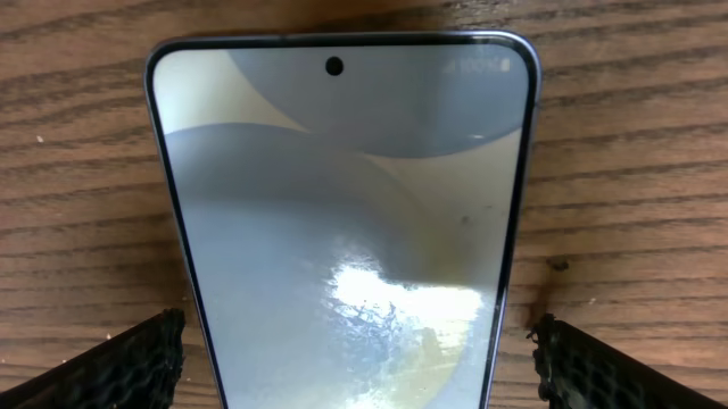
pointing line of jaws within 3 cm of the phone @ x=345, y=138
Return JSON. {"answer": false}
